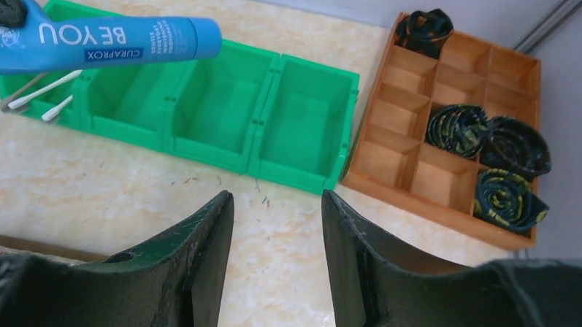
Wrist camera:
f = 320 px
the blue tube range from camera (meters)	0.174
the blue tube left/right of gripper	left
